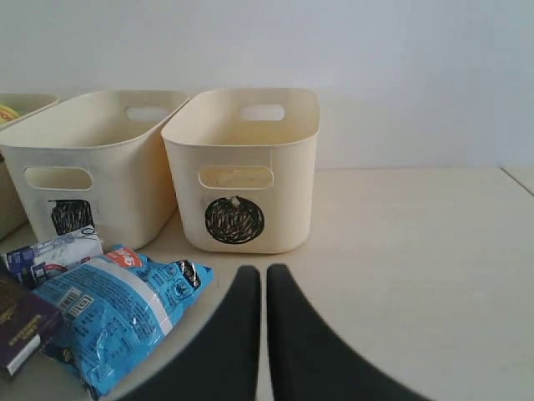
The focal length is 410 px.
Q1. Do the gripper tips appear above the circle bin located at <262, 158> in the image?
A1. No.

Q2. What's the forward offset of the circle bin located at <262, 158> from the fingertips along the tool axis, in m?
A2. It's 0.295 m.

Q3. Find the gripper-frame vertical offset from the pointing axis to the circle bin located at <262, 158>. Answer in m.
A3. It's 0.049 m down.

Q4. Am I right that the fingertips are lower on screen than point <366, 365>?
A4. No.

